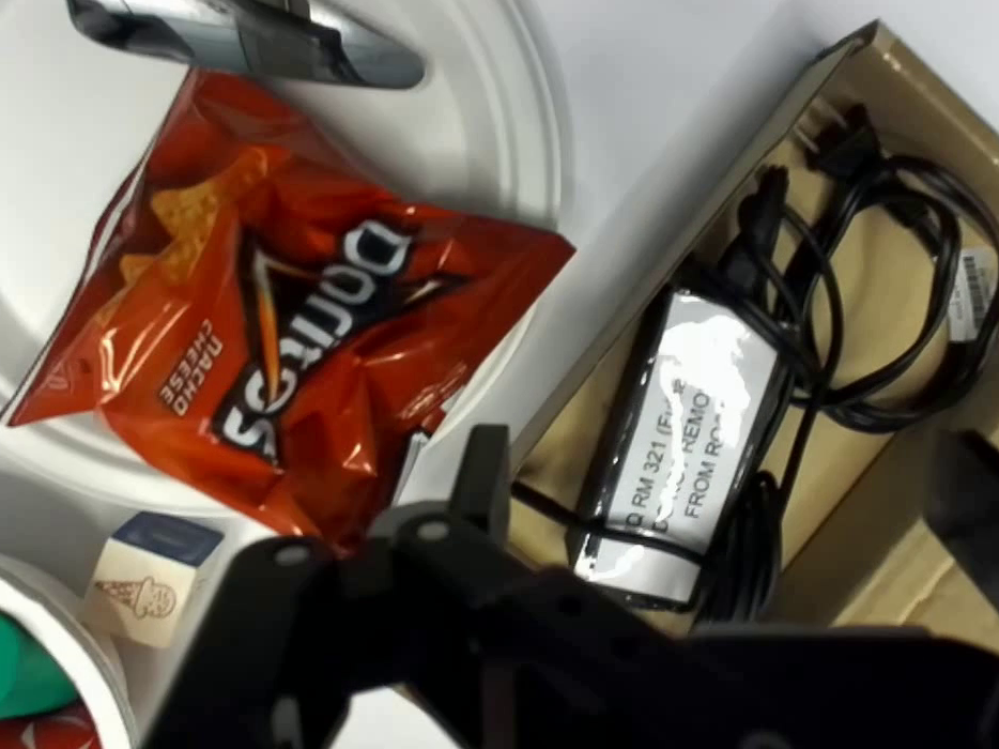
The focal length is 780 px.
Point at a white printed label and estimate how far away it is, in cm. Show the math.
Position in the image: (974, 279)
Endpoints: (962, 342), (982, 248)
Apparent size = √((982 - 962)² + (342 - 248)²) = 96 px
Actual size ≈ 3.6 cm
Distance = focal length · actual size / apparent size = 780 · 3.6 / 96 = 29.2 cm
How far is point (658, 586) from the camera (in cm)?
27.4
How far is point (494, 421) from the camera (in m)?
0.297
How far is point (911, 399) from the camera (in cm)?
31.5
